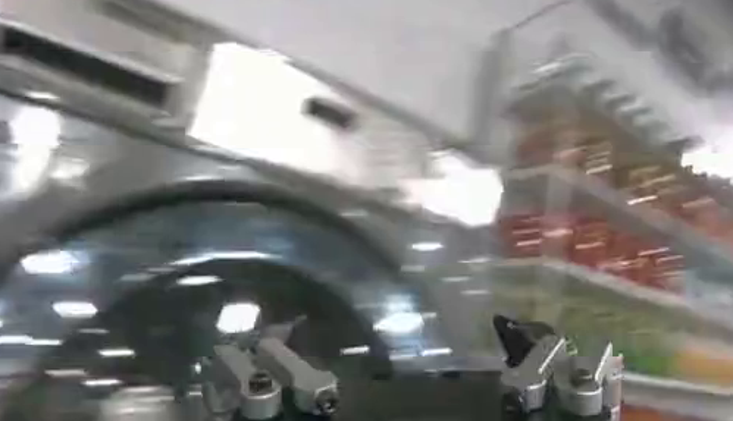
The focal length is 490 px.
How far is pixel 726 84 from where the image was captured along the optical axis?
3333mm

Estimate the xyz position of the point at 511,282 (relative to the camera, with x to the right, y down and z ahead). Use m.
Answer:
(0.510, 0.252, 1.685)

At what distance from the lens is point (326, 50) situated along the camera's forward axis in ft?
5.12

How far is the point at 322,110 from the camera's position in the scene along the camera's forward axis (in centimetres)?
53.1

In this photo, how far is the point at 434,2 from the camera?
185.6cm

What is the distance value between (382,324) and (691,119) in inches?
126.29

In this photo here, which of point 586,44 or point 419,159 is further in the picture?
point 586,44

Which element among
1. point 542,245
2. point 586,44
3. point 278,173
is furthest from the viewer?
point 586,44

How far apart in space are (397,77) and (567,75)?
1.930 feet

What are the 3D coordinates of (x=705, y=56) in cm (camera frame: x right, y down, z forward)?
(230.9, -104.8, 320.5)

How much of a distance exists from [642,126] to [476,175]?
5.185 ft

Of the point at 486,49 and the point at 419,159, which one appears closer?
the point at 419,159

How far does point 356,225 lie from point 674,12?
342.5cm

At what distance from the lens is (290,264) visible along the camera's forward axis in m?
0.51

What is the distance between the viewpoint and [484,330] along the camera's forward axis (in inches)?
25.29

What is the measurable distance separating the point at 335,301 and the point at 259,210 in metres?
0.13

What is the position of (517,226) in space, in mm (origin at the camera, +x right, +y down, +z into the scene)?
(543, 58, 1726)

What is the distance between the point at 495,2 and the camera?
206.1 centimetres

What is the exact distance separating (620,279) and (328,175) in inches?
64.54

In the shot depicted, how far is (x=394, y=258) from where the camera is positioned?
57.8 centimetres

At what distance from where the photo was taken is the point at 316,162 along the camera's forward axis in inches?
20.42

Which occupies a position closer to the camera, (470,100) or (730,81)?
(470,100)

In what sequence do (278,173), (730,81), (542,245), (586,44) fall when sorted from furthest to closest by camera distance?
(730,81) > (586,44) > (542,245) > (278,173)
